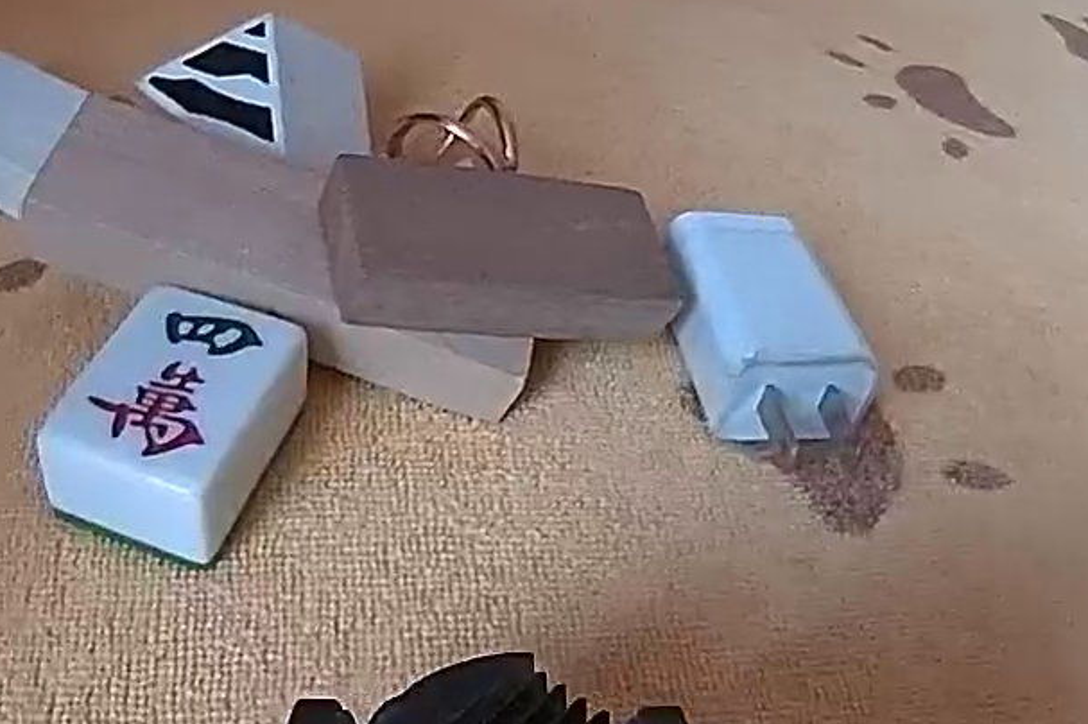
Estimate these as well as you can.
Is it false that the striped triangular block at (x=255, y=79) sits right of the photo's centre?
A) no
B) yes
B

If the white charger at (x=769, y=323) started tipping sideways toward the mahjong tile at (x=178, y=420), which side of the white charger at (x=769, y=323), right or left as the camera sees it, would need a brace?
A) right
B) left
B

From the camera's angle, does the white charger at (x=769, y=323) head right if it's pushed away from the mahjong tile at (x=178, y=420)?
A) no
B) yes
B

